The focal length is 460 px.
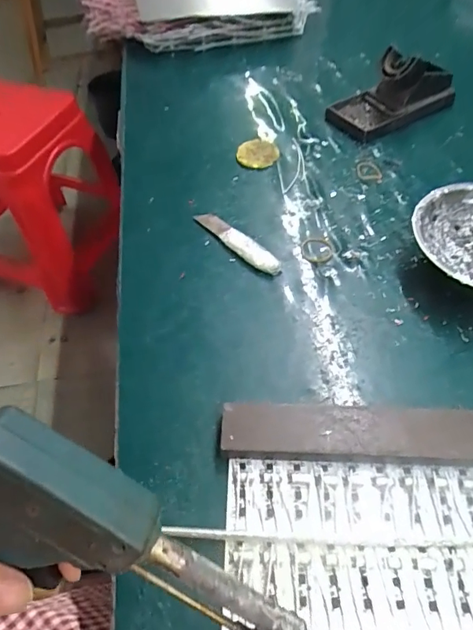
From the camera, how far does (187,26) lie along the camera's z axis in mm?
608

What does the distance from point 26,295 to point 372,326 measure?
132.9 cm

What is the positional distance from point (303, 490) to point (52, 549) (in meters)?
0.160

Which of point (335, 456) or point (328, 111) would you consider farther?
point (328, 111)

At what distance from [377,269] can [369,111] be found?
24.1cm

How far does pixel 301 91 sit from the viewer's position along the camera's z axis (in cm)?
57.2

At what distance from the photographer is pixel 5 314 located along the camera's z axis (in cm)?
149.2

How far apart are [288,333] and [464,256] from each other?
0.173 m

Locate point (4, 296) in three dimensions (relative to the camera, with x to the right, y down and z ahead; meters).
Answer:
(-0.728, -0.057, 1.453)

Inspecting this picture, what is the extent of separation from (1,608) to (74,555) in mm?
40

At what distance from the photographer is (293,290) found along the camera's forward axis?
39.4 cm

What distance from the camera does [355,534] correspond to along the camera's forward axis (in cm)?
27.7

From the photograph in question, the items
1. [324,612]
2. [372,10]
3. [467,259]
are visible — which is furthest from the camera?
[372,10]

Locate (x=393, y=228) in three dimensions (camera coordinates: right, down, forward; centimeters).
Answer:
(14.8, -8.1, 43.6)

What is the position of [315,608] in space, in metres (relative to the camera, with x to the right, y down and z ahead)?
(0.044, 0.163, 0.258)

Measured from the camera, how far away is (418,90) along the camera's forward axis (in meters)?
0.522

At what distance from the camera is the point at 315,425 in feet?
1.003

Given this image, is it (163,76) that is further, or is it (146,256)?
(163,76)

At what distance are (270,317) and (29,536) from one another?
237mm

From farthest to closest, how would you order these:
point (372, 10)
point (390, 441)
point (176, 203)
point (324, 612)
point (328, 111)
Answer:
1. point (372, 10)
2. point (328, 111)
3. point (176, 203)
4. point (390, 441)
5. point (324, 612)

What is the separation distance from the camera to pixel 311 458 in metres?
0.300

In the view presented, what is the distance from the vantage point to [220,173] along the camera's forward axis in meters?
0.486
